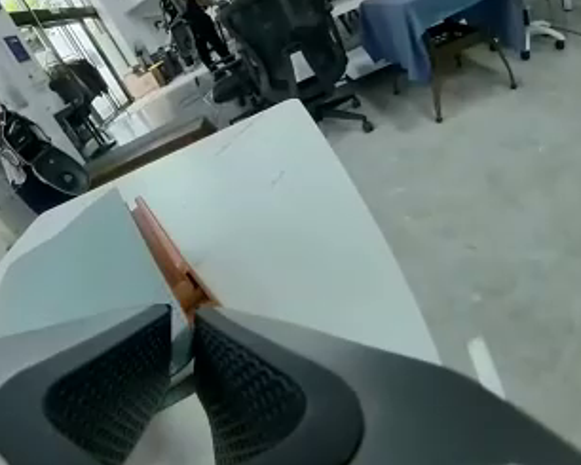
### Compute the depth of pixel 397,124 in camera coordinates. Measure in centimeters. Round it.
168 centimeters or so.

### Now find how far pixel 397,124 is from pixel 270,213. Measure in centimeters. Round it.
roughly 166 centimeters

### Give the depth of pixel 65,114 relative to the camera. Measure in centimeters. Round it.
276 centimeters, roughly.

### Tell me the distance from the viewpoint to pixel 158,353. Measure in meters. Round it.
0.09 meters from the camera.

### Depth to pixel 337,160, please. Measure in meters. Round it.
The camera is 0.31 meters from pixel 337,160.

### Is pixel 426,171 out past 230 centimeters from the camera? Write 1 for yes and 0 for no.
0

